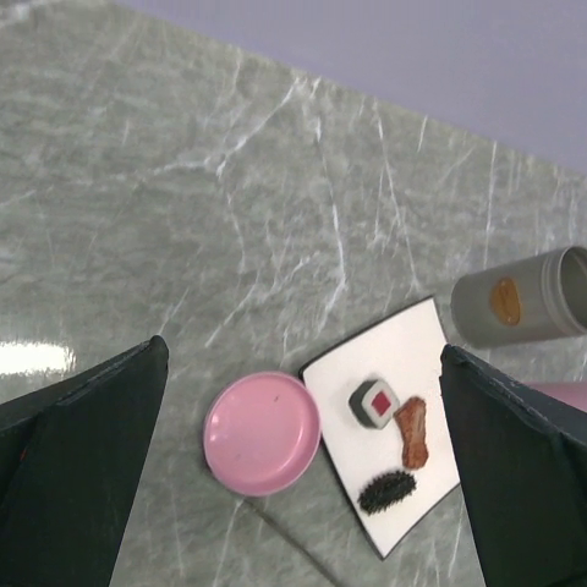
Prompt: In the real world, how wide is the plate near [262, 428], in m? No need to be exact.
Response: 0.11 m.

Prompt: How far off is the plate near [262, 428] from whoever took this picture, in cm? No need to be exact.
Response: 46 cm.

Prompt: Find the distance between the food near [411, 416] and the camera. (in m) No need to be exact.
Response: 0.55 m.

